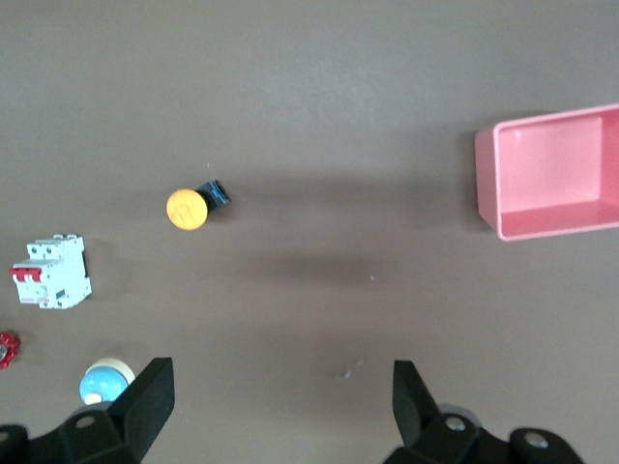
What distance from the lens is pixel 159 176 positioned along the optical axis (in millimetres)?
425

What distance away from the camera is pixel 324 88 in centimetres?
39.3

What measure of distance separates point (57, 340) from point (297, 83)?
0.45 meters

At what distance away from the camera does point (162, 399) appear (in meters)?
0.14

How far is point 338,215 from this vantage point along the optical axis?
1.395 ft

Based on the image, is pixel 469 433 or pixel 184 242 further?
pixel 184 242

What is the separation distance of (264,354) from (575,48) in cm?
47.9

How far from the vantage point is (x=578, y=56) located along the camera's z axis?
371 mm

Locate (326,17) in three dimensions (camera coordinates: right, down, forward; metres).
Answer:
(0.015, -0.218, 0.376)

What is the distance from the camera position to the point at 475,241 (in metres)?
0.42

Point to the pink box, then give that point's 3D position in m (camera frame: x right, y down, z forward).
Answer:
[551, 174], at (0.257, -0.063, 0.398)

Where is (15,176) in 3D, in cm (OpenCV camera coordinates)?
(-34.7, -6.7, 43.4)

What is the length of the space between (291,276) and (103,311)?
0.25 meters

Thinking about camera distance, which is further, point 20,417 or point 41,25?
point 20,417

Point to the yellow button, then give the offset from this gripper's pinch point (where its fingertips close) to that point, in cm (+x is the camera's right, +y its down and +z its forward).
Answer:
[187, 209], offset (-10.7, -8.3, 18.9)

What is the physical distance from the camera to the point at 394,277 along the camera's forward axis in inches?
17.33

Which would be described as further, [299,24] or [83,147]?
[83,147]

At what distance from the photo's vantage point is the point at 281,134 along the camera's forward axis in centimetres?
40.7

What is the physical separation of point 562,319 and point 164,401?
466 mm
